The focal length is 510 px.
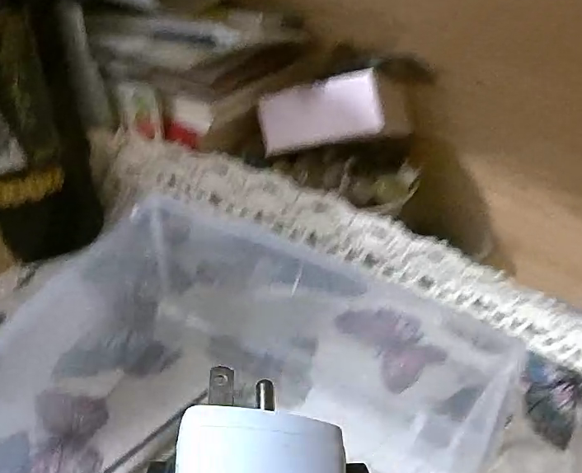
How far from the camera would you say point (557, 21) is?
0.815ft

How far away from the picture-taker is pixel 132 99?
289 millimetres

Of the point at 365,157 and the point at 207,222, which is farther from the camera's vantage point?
the point at 365,157

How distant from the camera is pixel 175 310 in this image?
245 mm

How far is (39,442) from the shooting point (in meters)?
0.19

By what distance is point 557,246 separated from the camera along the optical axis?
0.31 m

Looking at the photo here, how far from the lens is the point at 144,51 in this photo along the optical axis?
259 millimetres

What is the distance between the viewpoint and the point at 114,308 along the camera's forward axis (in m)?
0.21

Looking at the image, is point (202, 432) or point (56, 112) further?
point (56, 112)

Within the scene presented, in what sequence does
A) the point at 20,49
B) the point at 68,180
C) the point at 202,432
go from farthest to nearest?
the point at 68,180, the point at 20,49, the point at 202,432

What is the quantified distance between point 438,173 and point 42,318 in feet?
0.87

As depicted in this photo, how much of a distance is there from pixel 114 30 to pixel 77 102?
0.163ft

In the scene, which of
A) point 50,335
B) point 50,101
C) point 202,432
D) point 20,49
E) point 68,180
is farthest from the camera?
point 68,180

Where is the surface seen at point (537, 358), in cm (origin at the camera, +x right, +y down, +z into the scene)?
(12.9, 5.7, 23.9)

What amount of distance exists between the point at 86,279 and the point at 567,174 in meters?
0.28

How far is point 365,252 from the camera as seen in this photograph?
0.892 ft

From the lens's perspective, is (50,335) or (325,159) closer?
(50,335)

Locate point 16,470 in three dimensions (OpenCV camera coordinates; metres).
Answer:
(-0.120, 0.096, 0.180)

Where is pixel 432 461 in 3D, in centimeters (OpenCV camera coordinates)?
(6.2, 9.3, 19.7)

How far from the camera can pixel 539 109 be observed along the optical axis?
0.922ft

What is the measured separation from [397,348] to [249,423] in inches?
3.94

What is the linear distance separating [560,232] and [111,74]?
29.5 centimetres
